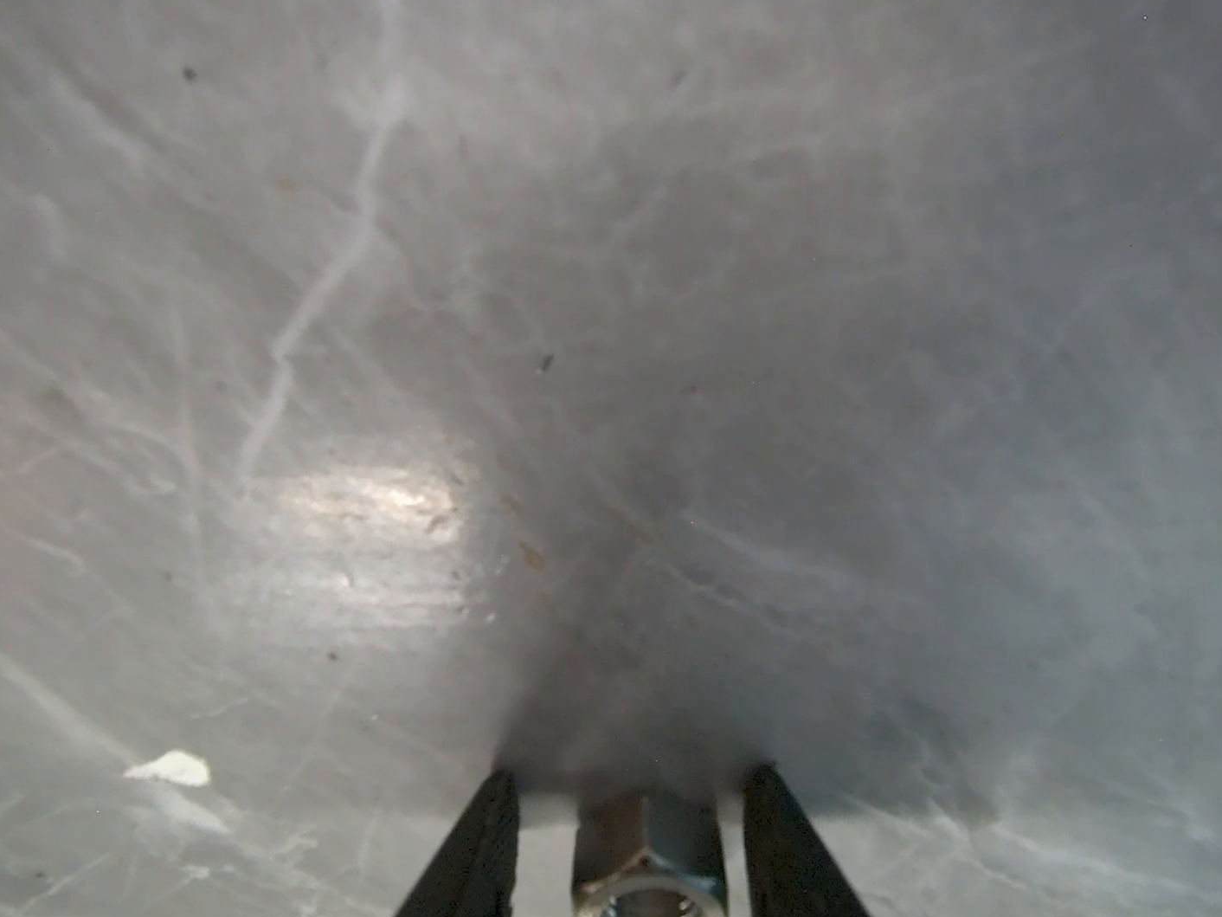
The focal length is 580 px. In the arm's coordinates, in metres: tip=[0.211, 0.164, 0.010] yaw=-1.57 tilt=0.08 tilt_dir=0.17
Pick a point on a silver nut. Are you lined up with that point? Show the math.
Silver nut: at (652, 894)
Spot straight below the gripper: (636, 806)
Error right in the picture ~ 0.003 m
Error up in the picture ~ -0.008 m
Picture right, in the arm's axes = (cos(yaw), sin(yaw)) = (cos(-1.57), sin(-1.57)) = (0.001, -1.000)
Picture up, in the arm's axes = (-sin(yaw), cos(yaw)) = (1.000, 0.001)
Move = error right * picture right + error up * picture up = 0.003 * (0.001, -1.000) + (-0.008) * (1.000, 0.001) = (-0.008, -0.003) m
Goal = tip + move = (0.211, 0.164) + (-0.008, -0.003) = (0.203, 0.161) m
Length of the move = sqrt((-0.008)**2 + (-0.003)**2) = 0.009 m
Lined up (within 0.02 m)? 0.009 < 0.02, so yes
